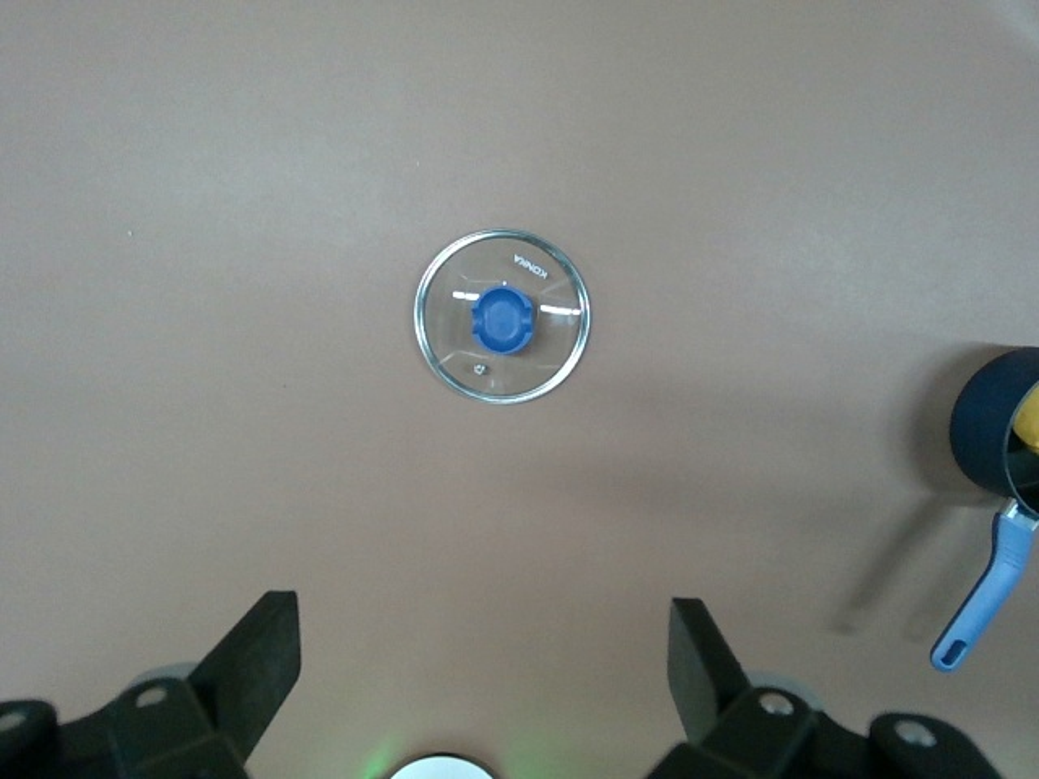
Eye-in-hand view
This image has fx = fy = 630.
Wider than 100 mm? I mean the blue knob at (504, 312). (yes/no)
No.
